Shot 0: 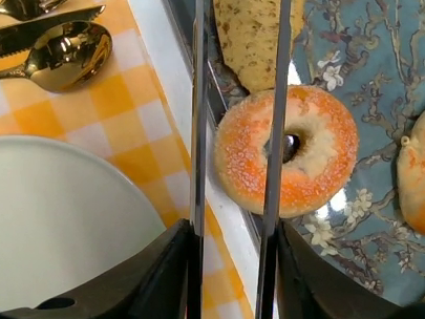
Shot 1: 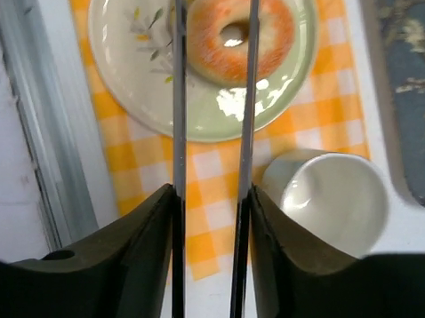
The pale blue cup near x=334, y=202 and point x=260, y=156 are 3.3 inches apart.
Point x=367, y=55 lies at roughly 13.5 inches from the camera.
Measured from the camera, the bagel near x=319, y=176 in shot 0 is 9.9 inches away.
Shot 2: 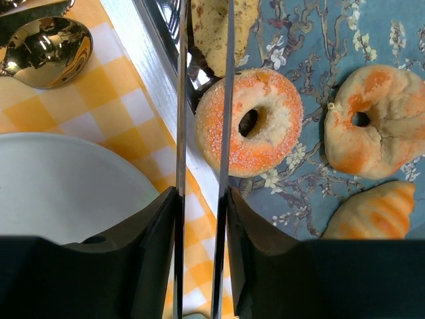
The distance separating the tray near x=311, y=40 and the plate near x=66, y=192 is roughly 9.8 inches.
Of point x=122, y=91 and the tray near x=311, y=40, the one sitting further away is the tray near x=311, y=40.
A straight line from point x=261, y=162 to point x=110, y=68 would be 5.4 inches long.
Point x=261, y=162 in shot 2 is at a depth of 8.1 inches.
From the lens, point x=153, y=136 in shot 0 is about 11.4 inches away.
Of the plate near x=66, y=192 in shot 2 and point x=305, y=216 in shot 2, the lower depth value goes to the plate near x=66, y=192 in shot 2.
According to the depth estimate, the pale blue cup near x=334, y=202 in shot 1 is 11.5 inches from the camera.
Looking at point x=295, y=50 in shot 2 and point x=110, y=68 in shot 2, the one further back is point x=295, y=50 in shot 2.
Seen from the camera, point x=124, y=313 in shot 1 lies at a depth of 3.0 inches.
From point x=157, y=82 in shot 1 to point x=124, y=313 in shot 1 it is 10.7 inches.
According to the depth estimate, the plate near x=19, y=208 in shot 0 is 11.4 inches from the camera.
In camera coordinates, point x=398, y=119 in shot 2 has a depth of 9.2 inches.
